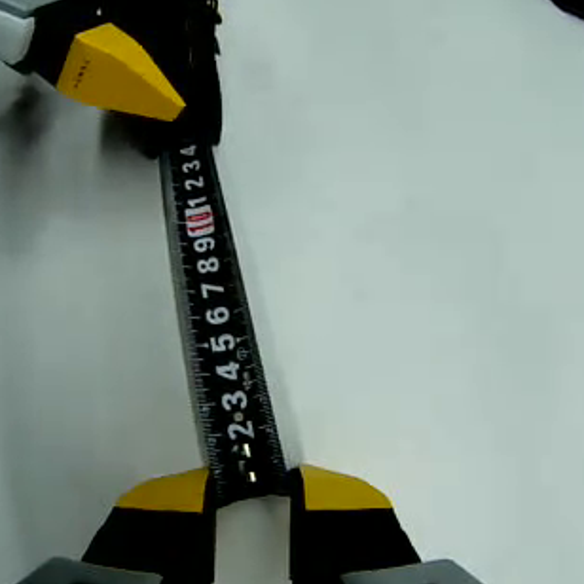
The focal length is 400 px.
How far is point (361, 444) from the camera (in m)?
0.12
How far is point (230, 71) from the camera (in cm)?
20.0
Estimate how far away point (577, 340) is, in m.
0.13
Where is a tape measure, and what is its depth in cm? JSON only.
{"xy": [234, 412], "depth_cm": 11.4}
